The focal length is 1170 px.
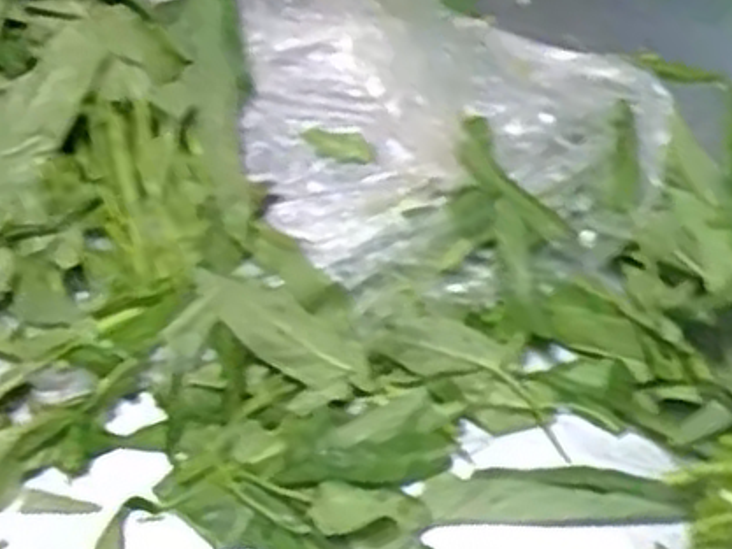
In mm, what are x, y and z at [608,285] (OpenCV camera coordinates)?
(136, 6, 654)

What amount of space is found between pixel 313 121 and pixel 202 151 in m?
0.078

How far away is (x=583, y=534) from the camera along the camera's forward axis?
1.987 feet

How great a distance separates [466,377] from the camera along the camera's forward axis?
0.638m

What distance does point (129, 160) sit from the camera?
697mm

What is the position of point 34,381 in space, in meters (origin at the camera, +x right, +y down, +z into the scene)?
(-0.175, 0.056, 0.644)

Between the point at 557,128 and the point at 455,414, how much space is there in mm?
179

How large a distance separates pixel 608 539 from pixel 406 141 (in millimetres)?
269

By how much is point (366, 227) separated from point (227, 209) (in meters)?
0.082

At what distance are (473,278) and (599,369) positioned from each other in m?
0.088

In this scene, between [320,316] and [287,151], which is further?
[287,151]

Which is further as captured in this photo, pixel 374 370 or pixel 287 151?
pixel 287 151

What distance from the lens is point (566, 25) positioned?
31.25 inches

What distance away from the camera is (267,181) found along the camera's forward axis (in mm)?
710

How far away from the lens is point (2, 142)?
2.227 ft

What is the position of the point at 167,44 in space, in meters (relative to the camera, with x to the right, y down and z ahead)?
(-0.121, -0.142, 0.725)

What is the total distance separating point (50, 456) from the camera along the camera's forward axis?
633 millimetres

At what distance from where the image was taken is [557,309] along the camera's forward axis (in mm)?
652

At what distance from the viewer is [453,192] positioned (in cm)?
68.1

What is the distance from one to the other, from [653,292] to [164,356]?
10.55 inches
